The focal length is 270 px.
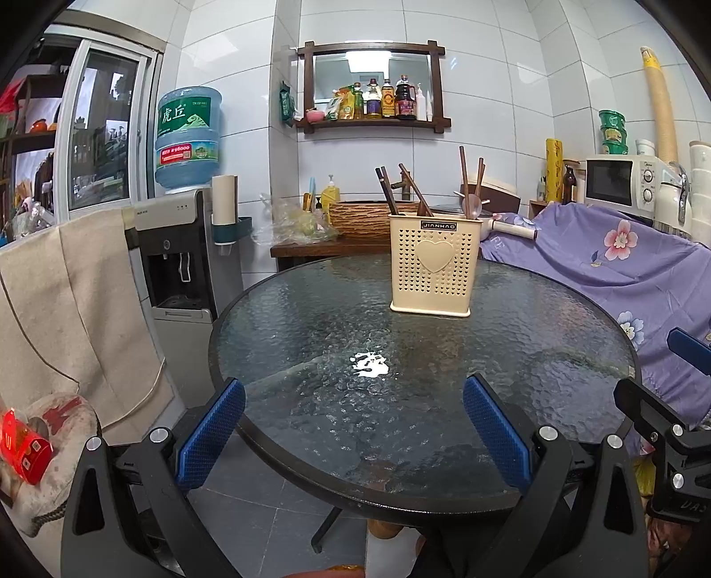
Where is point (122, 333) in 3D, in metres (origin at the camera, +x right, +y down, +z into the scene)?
(-0.838, 0.125, 0.710)

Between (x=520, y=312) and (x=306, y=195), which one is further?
(x=306, y=195)

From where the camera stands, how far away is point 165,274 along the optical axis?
0.848m

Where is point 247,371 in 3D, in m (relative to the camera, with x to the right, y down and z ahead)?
(-0.130, 0.086, 0.302)

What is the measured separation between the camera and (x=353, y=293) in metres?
0.528

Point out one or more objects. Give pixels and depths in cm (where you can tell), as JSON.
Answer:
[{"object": "beige draped chair", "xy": [76, 302]}, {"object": "round glass table", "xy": [311, 311]}, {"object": "cream perforated utensil holder", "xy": [434, 262], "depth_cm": 39.6}, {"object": "water dispenser", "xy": [182, 248]}]

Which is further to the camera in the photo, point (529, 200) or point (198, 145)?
point (529, 200)

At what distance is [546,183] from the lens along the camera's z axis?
1.103 m

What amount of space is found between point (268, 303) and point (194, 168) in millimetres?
666

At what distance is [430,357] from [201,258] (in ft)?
2.588

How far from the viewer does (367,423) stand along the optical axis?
23.1 cm

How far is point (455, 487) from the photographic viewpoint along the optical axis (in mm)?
158

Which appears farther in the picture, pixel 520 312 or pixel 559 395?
pixel 520 312

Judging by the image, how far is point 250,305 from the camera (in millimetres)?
480

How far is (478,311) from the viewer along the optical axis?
17.23 inches

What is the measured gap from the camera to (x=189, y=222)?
2.404ft

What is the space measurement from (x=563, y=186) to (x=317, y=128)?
125.6 cm

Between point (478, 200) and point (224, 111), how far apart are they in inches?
41.39
